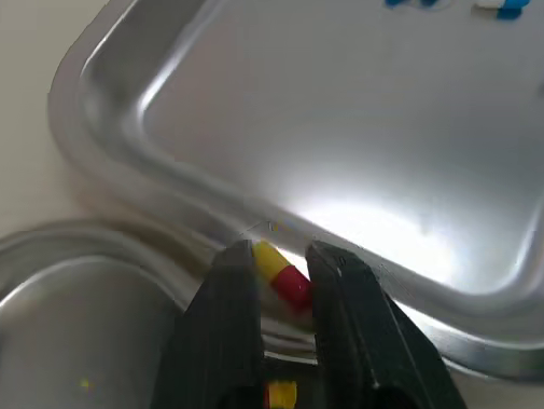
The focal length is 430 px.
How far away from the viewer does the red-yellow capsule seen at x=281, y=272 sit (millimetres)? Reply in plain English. From where the picture was taken, the red-yellow capsule seen at x=281, y=272 is about 101mm away.
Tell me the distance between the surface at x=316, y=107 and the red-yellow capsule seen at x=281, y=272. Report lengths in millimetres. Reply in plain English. The distance of the surface at x=316, y=107 from the red-yellow capsule seen at x=281, y=272 is about 98mm.
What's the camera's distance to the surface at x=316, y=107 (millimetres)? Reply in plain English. The camera sees the surface at x=316, y=107 at a depth of 179mm.
